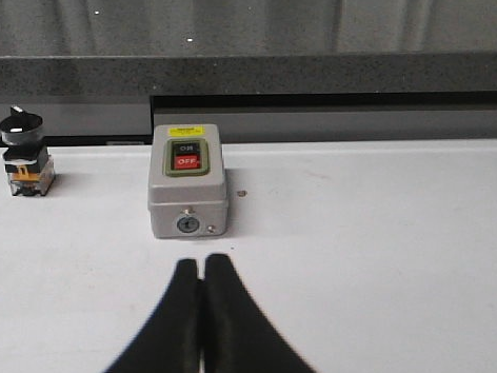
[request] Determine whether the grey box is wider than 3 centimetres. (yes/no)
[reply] yes
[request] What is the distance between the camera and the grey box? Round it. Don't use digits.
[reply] thirty-seven centimetres
